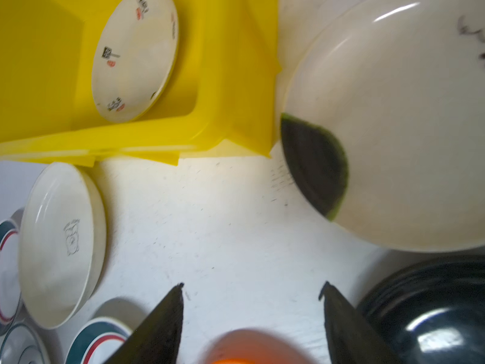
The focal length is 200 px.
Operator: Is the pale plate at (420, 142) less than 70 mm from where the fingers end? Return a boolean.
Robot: False
